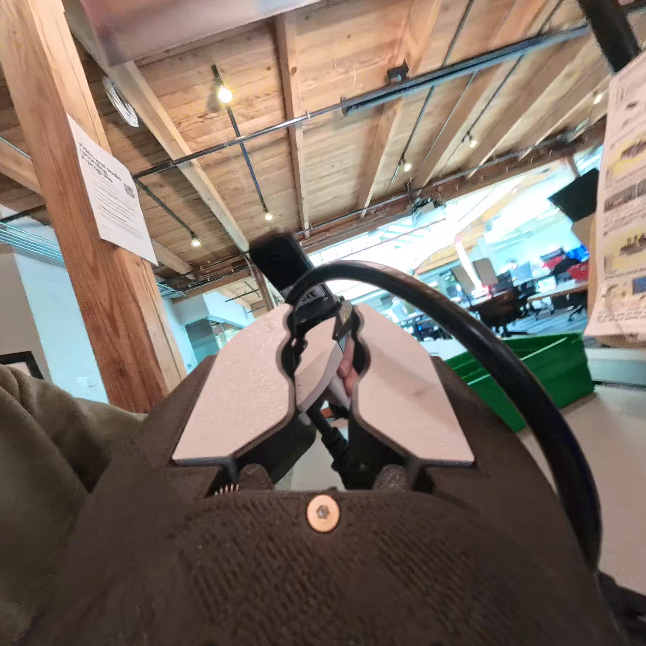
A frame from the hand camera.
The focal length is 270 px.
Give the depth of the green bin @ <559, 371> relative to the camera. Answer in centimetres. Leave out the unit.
45
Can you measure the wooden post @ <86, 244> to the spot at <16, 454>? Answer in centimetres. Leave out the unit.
83
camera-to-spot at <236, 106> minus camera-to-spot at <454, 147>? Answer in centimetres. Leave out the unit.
-203
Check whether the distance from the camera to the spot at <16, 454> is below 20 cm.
no
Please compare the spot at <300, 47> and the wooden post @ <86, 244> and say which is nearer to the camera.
wooden post @ <86, 244>
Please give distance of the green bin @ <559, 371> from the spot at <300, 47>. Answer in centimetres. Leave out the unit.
318
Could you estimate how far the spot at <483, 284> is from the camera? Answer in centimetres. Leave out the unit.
300
